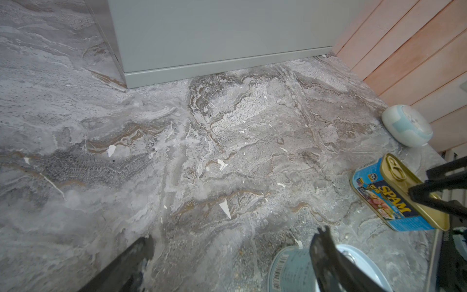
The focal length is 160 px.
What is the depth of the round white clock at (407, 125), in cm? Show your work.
True size: about 8.4 cm
Edge pixels: (394, 138), (420, 113)
Size in pixels = sqrt((420 - 394)^2 + (138 - 113)^2) = 36 px
Depth = focal length * true size / size in pixels = 160 * 8.4 / 36 = 37.3 cm
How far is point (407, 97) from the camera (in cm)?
47.3
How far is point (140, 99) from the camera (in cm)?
20.8
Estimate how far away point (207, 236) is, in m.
0.160
